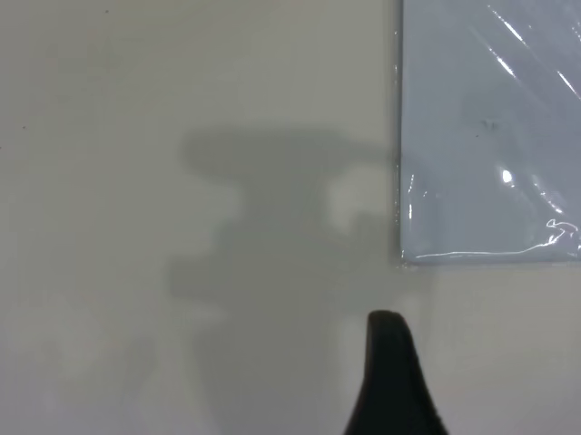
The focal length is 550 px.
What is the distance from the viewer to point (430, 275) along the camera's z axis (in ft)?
1.125

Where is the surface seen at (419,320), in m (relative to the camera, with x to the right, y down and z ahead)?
(0.076, 0.060, 0.345)

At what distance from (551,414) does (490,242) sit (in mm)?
117

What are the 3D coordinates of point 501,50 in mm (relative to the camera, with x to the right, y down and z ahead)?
(122, -104, 336)

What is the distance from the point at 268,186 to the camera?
1.099ft

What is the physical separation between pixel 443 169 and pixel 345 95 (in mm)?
74

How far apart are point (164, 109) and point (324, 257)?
0.428 feet

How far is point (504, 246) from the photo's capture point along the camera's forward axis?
1.127 feet

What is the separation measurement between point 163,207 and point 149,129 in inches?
1.87

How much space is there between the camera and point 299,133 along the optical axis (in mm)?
334

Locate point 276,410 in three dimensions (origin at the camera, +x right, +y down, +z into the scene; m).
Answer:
(-0.012, 0.115, 0.343)

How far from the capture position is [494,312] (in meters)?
0.347

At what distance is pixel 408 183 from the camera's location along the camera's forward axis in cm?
33.8

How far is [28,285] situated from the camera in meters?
0.332

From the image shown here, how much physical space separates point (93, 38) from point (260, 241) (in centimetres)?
15.3

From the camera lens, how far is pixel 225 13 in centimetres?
32.8

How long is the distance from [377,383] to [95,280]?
0.888 feet

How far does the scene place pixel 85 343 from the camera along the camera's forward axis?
1.100 ft
